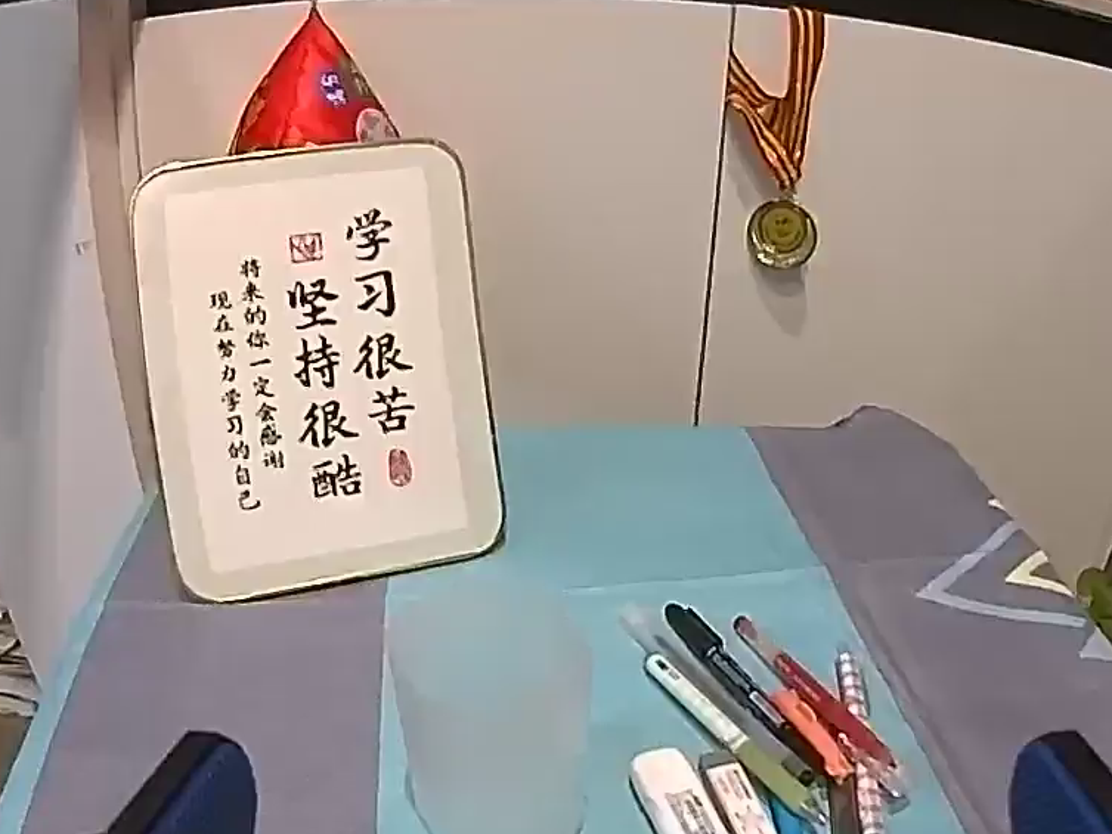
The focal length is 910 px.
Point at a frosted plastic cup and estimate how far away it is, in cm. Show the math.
Location: (488, 660)
Edge pixels: (404, 738), (587, 709)
Size in the image = sqrt((587 - 404)^2 + (738 - 709)^2) = 185 px
Actual size ≈ 6.7 cm
Distance = focal length * actual size / size in the image = 910 * 6.7 / 185 = 33.0 cm
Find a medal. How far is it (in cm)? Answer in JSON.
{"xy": [783, 233], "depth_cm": 77.2}
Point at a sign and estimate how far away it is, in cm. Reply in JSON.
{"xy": [307, 287], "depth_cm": 46.6}
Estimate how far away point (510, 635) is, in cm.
34.2
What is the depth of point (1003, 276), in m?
0.826
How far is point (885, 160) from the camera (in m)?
0.759
